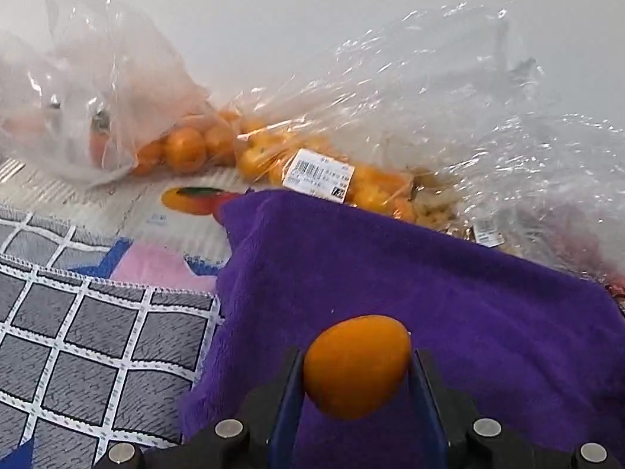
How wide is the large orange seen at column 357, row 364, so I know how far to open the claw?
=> 38 mm
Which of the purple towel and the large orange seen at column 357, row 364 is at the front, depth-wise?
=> the large orange
